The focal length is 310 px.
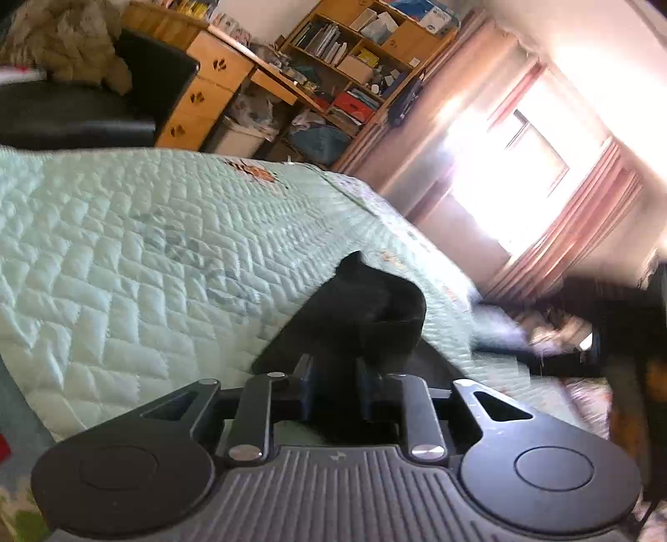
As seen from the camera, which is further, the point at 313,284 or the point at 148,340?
the point at 313,284

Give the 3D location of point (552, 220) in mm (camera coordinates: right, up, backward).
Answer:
(1897, 582, -2236)

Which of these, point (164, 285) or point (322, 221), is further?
point (322, 221)

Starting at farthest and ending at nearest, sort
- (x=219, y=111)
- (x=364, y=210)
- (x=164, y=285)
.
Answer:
(x=219, y=111) → (x=364, y=210) → (x=164, y=285)

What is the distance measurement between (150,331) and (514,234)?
2.936 m

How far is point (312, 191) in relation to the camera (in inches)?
23.83

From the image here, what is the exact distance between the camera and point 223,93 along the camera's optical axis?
107.0cm

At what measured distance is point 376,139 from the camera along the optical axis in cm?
221.7

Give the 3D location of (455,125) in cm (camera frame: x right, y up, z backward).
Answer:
(94.3, 129.4, -214.9)

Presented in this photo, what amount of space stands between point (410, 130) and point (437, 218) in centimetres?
76.4

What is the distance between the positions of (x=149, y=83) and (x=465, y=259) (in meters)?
2.563

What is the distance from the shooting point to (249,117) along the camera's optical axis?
5.865 ft

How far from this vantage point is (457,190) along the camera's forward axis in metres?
2.437

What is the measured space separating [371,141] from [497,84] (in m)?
1.253

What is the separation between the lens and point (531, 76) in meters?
1.852

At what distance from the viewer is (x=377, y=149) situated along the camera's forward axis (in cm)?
225.4

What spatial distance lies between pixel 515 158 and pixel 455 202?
755mm

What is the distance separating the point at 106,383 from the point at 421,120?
2.554 meters

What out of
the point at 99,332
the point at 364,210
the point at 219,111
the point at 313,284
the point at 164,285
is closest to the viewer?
the point at 99,332

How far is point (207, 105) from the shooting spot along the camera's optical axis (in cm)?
104.6

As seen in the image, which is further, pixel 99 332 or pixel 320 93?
pixel 320 93

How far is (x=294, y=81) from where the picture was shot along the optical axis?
1.761 metres

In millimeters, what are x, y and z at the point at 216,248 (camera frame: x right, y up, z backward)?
(-91, 28, -221)
